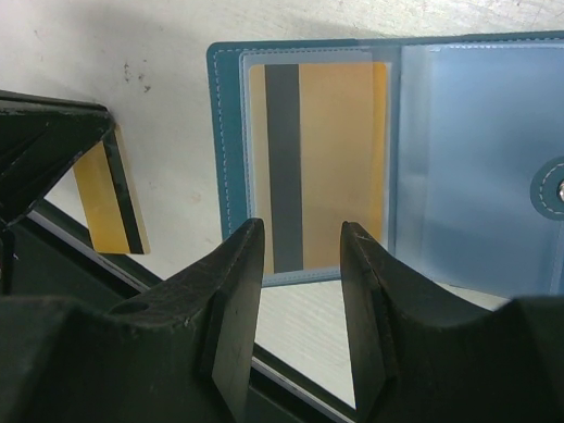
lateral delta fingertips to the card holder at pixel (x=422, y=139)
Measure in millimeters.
Close to 47mm right.

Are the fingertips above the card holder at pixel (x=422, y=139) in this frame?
No.

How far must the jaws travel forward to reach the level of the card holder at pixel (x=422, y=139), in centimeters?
3.6cm from the fingertips.

